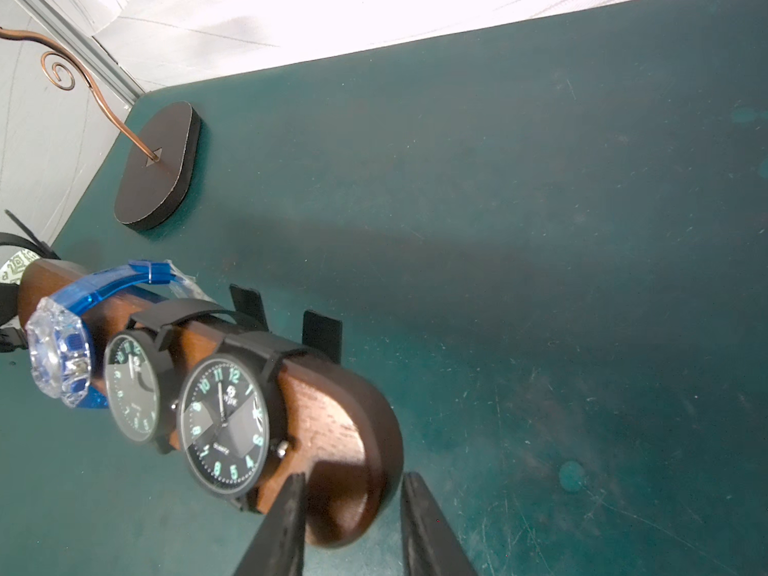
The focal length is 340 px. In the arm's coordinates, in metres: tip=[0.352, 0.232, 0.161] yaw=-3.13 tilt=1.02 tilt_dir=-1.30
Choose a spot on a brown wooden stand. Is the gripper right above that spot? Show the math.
Brown wooden stand: pixel (344, 435)
Where the gripper would land: (349, 493)
Offset right in the image: about 0.002 m
Offset up in the image: about 0.013 m
Image right, in the arm's axes = (cos(yaw), sin(yaw)) = (cos(-3.13), sin(-3.13)) = (-1.000, -0.012)
Image up, in the arm's axes = (-sin(yaw), cos(yaw)) = (0.012, -1.000)
Move = offset right * image right + offset up * image up = 0.002 * (-1.000, -0.012) + 0.013 * (0.012, -1.000) = (-0.002, -0.013) m
New position = tip + move = (0.352, 0.232) + (-0.002, -0.013) = (0.350, 0.219) m
Length of the move = sqrt((-0.002)^2 + (-0.013)^2) = 0.013 m
Lined up (within 0.02 m)? 0.013 < 0.02, so yes
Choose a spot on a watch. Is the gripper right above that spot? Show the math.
Watch: pixel (58, 337)
Where the gripper would land: (349, 493)
Offset right in the image: about -0.121 m
Offset up in the image: about 0.052 m
Image right, in the arm's axes = (cos(yaw), sin(yaw)) = (cos(-3.13), sin(-3.13)) = (-1.000, -0.012)
Image up, in the arm's axes = (-sin(yaw), cos(yaw)) = (0.012, -1.000)
Move = offset right * image right + offset up * image up = -0.121 * (-1.000, -0.012) + 0.052 * (0.012, -1.000) = (0.122, -0.051) m
New position = tip + move = (0.352, 0.232) + (0.122, -0.051) = (0.474, 0.181) m
Length of the move = sqrt(0.122^2 + (-0.051)^2) = 0.132 m
Lined up (within 0.02 m)? 0.132 >= 0.02, so no
